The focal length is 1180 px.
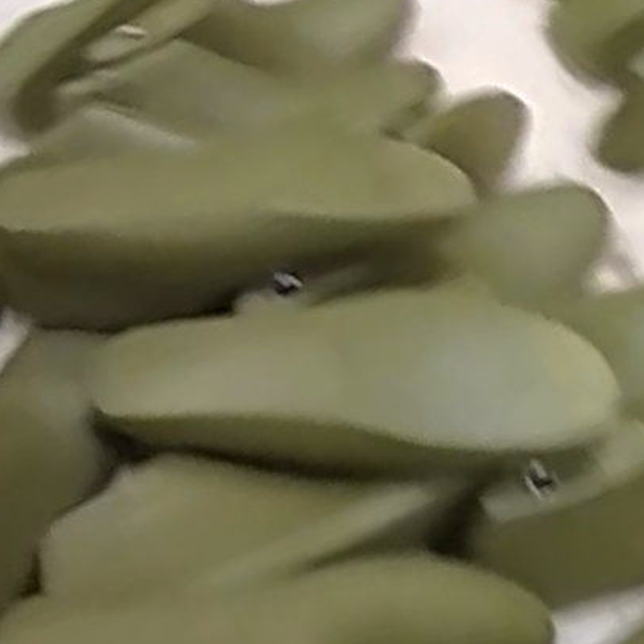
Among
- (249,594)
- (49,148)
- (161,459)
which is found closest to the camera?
(249,594)

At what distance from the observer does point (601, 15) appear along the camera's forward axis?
2.846 ft

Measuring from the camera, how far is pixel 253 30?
788mm

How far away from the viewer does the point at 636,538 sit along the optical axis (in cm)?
60.3

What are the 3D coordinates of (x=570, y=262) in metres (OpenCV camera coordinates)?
(0.147, -0.036, 0.717)

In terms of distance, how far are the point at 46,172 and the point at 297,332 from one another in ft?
0.554

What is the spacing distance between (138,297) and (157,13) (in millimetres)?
230

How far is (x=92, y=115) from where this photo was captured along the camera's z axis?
2.216 feet

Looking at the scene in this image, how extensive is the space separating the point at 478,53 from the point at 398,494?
0.423 m

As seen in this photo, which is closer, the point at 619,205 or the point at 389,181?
the point at 389,181

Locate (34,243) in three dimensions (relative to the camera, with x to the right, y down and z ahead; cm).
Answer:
(-15.1, -4.1, 60.8)

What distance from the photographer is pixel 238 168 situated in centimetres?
63.2

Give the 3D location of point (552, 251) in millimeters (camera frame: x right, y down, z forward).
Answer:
(136, -43, 716)

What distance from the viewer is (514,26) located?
876 millimetres

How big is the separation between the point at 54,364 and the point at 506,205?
0.927 ft

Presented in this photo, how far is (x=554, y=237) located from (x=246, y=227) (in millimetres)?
209

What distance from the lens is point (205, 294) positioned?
2.083ft

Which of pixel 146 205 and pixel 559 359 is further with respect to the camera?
pixel 146 205

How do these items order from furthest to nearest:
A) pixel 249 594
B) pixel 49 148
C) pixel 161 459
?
1. pixel 49 148
2. pixel 161 459
3. pixel 249 594

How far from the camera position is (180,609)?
52.4 cm

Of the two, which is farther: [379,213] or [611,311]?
[611,311]

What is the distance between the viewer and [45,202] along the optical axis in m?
0.610

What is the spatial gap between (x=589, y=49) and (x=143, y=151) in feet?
1.182
